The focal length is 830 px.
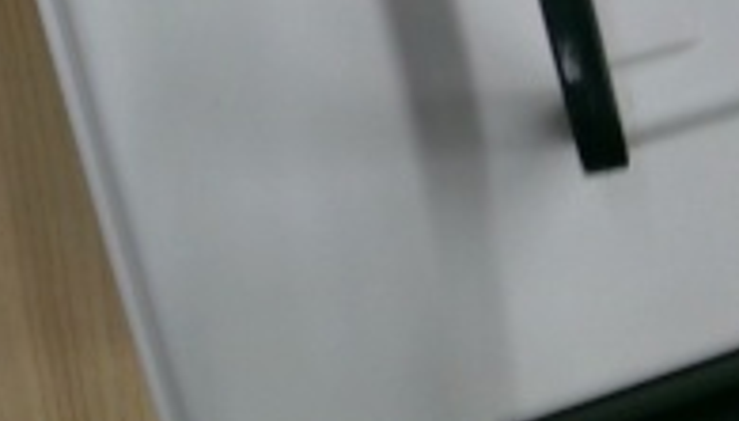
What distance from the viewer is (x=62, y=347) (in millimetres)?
273

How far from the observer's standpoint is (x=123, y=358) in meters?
0.278

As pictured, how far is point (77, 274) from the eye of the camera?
0.272 metres

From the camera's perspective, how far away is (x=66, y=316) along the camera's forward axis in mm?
272

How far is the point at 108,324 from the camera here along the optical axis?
27.6 centimetres

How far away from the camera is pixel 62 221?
0.268 metres

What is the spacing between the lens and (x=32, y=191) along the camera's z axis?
0.265 m

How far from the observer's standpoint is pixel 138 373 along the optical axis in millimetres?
280
